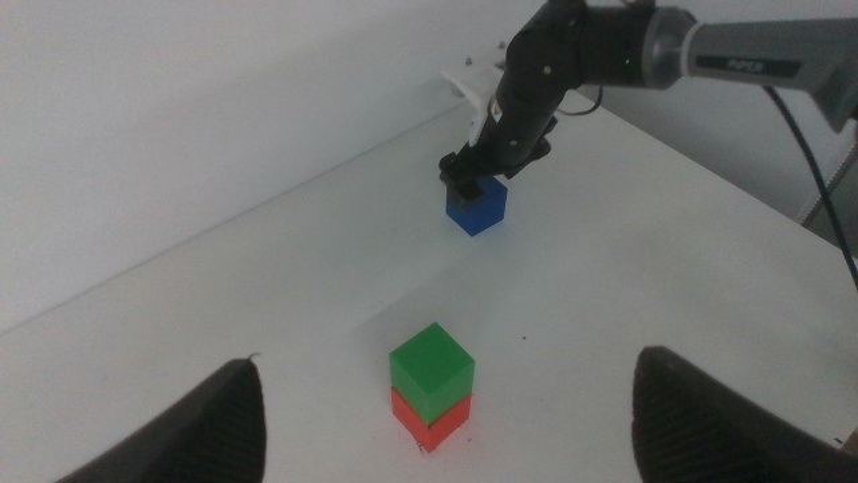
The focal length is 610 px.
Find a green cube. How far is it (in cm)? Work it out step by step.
Location: (431, 361)
Opposite edges: (403, 395), (460, 347)
Size in the image = sqrt((460 - 403)^2 + (395 - 347)^2) = 75 px
Real size ≈ 6.3 cm
Distance = focal length * real size / size in the image = 610 * 6.3 / 75 = 51.2 cm
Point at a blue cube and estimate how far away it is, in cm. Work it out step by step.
Location: (477, 215)
Opposite edges: (448, 215), (505, 199)
Size in the image = sqrt((505 - 448)^2 + (215 - 199)^2) = 59 px
Real size ≈ 7.0 cm
Distance = focal length * real size / size in the image = 610 * 7.0 / 59 = 72.4 cm
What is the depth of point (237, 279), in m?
0.684
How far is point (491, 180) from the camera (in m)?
0.711
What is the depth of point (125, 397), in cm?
58.2
